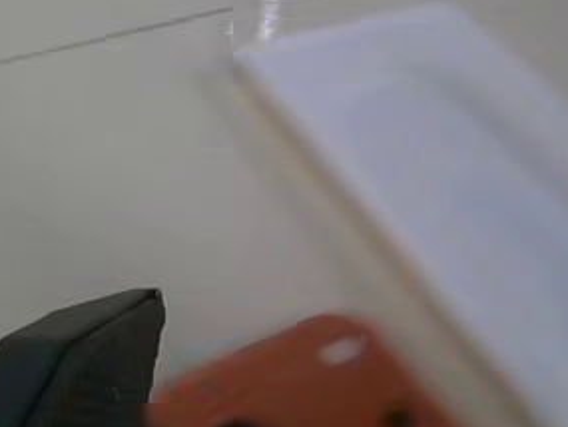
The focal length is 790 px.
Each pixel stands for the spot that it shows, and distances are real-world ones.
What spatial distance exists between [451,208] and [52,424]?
15.8 cm

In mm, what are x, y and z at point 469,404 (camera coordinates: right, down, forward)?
(41, 42, 169)

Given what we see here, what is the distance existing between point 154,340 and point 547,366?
0.109 metres

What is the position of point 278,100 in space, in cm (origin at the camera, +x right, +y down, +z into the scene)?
(-0.1, -3.3, 23.3)

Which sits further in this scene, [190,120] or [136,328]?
[190,120]

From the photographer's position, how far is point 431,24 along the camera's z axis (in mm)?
270

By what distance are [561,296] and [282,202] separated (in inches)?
2.98

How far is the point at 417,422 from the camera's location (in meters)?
0.162

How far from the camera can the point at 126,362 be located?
93mm

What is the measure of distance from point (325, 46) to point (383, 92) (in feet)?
0.086

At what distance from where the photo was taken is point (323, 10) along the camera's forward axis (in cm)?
26.8

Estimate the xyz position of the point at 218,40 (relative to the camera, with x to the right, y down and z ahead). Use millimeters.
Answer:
(-20, -53, 248)

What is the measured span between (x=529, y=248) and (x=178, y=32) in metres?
0.125

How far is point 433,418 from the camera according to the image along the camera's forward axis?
0.534 feet

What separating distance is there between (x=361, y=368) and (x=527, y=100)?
122mm

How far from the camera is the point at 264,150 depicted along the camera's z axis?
8.61 inches

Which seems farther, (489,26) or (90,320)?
(489,26)

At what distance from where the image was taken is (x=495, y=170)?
224 millimetres

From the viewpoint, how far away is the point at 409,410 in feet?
0.535

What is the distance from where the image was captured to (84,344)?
0.079m
